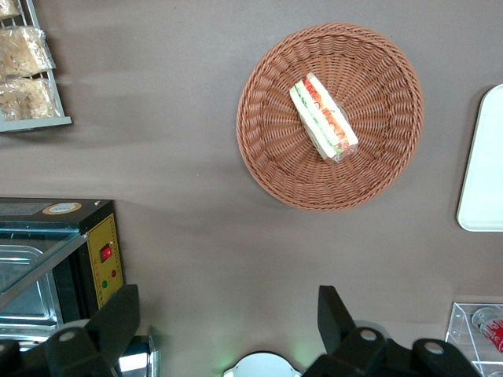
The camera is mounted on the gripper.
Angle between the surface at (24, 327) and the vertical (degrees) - 85°
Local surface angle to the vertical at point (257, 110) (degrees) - 38°
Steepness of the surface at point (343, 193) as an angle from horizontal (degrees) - 48°
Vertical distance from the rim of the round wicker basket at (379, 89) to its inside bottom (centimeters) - 4.2 centimetres
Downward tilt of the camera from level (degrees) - 73°
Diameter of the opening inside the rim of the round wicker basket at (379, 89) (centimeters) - 27.5 centimetres
